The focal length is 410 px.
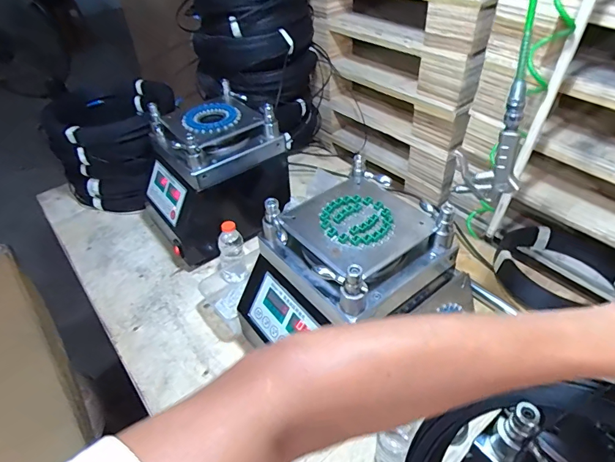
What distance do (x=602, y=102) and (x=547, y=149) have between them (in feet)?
0.414

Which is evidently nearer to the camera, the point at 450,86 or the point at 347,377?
the point at 347,377

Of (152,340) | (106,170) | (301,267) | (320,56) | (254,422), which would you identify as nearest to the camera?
(254,422)

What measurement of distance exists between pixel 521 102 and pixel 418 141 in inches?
25.07

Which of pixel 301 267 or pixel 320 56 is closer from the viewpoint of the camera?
pixel 301 267

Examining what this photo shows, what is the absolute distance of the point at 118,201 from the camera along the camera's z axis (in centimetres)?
106.4

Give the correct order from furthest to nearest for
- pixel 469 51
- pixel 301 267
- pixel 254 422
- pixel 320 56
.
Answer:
1. pixel 320 56
2. pixel 469 51
3. pixel 301 267
4. pixel 254 422

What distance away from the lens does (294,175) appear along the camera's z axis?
112.4cm

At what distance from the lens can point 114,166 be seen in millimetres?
1034

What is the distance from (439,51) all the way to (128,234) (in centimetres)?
87.2

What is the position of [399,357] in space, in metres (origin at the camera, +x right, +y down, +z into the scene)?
(0.055, 0.075, 0.244)

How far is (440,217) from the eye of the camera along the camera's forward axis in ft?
1.885

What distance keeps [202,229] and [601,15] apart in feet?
2.936

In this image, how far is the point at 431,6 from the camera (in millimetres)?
914

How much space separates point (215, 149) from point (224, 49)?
349 mm

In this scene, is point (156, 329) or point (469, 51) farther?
point (469, 51)

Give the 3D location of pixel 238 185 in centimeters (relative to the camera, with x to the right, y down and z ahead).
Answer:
(-16.8, -11.0, 99.3)

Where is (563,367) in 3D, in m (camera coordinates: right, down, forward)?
(0.162, 0.086, 0.258)

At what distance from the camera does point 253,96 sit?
1078 millimetres

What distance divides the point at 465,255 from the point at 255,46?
0.757 m

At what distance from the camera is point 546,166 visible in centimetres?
97.6

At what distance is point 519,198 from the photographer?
0.916 metres

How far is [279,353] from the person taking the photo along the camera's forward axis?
250 millimetres
